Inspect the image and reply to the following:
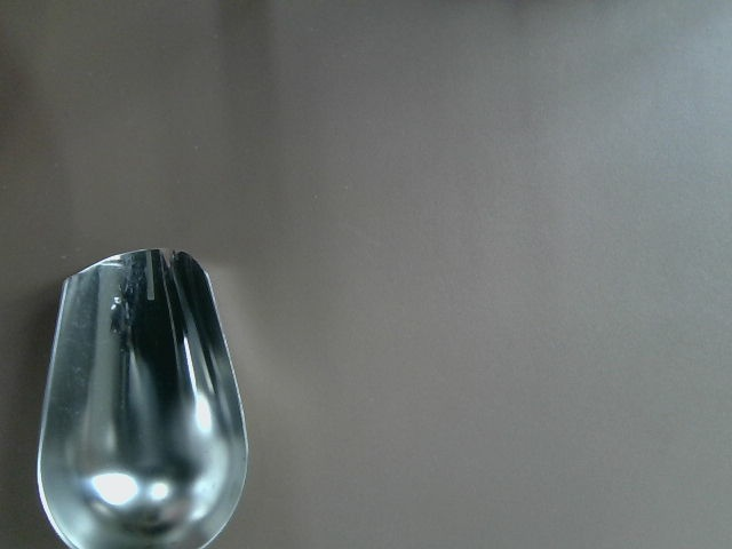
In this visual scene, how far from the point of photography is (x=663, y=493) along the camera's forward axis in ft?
0.965

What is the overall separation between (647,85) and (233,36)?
0.708 ft

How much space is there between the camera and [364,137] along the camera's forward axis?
27.4 centimetres

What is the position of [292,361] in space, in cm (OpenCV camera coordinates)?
(-4.0, 4.8, 28.2)

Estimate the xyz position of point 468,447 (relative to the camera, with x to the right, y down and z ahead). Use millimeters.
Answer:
(55, 96, 289)

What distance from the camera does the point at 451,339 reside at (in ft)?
0.932

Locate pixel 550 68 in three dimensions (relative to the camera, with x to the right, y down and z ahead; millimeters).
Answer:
(95, -106, 274)

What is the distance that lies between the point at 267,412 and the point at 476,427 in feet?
0.373

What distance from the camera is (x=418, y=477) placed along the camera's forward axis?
28.9cm

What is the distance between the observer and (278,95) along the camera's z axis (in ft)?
0.889

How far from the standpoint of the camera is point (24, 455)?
281 millimetres

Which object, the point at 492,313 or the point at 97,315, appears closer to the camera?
the point at 97,315

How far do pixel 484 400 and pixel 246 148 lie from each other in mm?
184

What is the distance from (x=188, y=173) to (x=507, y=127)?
0.548ft

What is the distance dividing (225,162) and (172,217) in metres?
0.040

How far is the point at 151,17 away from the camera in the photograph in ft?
0.873

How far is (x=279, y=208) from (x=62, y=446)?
0.155 metres

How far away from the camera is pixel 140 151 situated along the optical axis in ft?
0.890

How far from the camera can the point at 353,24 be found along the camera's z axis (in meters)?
0.269

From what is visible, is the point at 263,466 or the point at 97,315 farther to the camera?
the point at 263,466
